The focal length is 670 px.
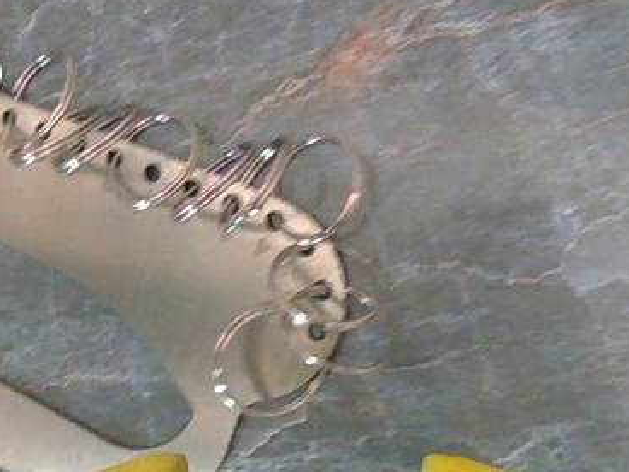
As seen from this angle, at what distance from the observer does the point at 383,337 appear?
0.445 feet

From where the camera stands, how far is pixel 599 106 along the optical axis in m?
0.127

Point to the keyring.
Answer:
(41, 214)

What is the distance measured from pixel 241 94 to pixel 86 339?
66 millimetres

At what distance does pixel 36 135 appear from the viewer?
156mm

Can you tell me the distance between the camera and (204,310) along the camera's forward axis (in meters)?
0.145

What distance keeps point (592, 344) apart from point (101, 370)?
10.4cm

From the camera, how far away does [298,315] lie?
14.0 cm

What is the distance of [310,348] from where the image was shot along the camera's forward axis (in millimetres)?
139

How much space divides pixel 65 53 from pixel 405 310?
9.9cm

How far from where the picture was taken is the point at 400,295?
0.135 meters

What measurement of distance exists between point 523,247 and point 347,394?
4.6 cm

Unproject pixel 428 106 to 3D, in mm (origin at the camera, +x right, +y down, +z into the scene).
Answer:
(23, -26, 135)

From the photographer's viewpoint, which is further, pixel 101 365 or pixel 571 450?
pixel 101 365

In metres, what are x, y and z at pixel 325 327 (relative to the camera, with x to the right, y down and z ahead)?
(0.002, 0.019, 0.138)

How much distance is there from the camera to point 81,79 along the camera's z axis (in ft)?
0.507
